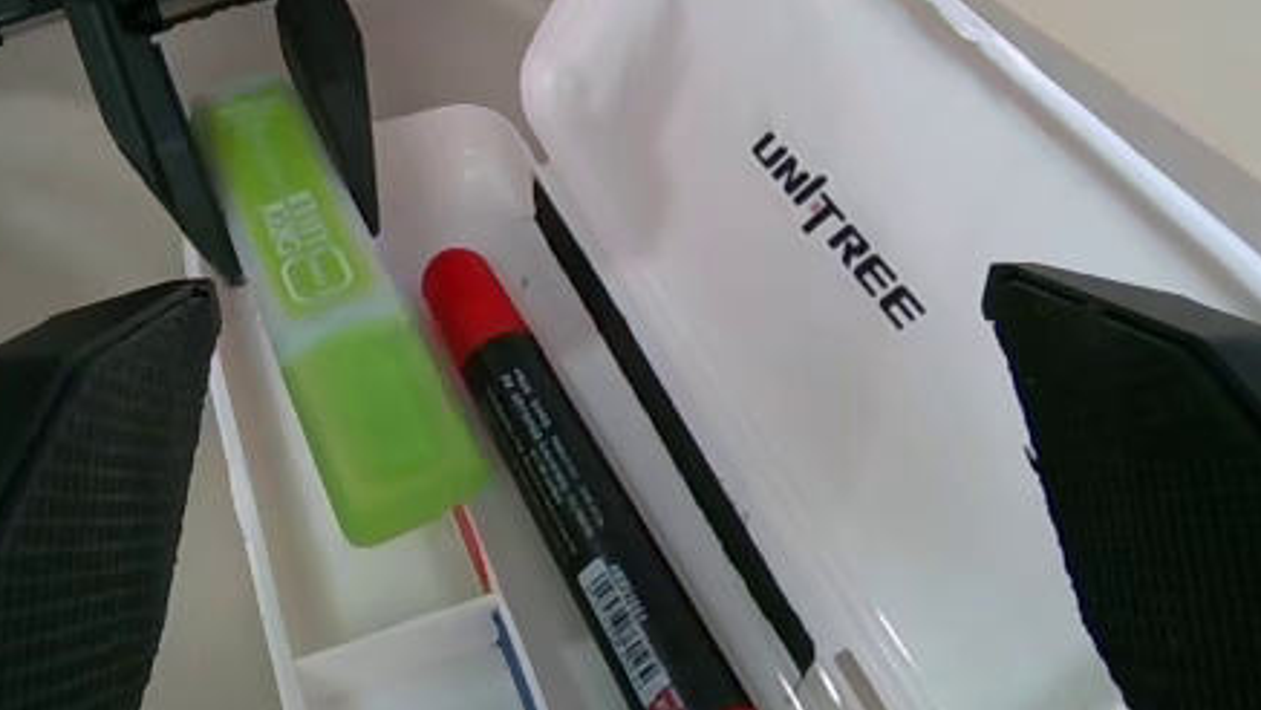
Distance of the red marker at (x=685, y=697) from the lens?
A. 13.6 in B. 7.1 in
B
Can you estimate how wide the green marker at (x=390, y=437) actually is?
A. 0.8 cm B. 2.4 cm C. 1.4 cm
B
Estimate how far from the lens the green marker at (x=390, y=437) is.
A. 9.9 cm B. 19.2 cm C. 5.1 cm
B
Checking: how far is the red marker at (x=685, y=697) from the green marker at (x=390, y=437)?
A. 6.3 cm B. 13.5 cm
A
